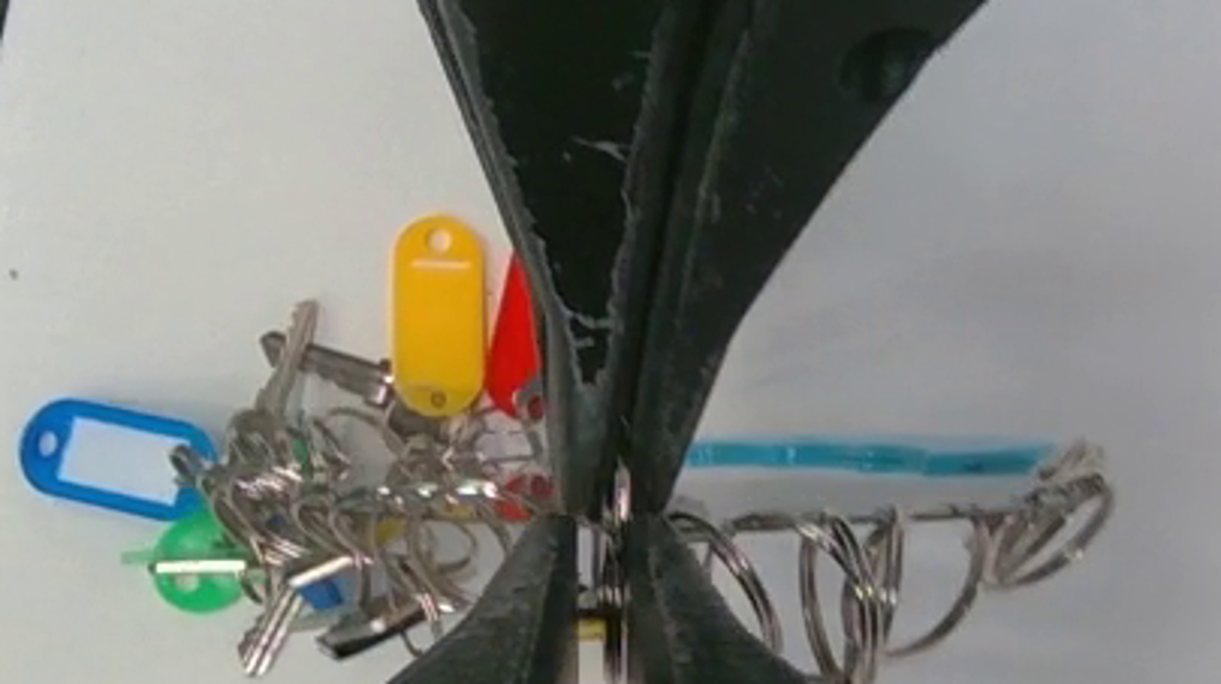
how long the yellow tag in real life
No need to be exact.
0.05 m

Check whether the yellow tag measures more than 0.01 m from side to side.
Yes

